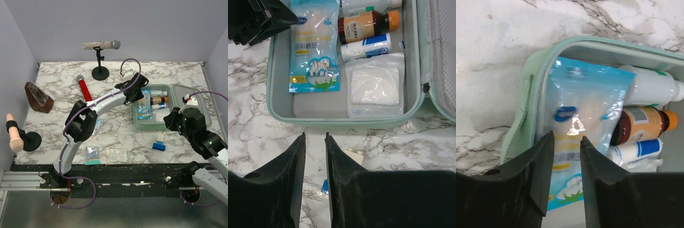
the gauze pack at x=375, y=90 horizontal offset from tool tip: 9.4 cm to the right.
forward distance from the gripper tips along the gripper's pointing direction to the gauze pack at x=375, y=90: 14.5 cm.
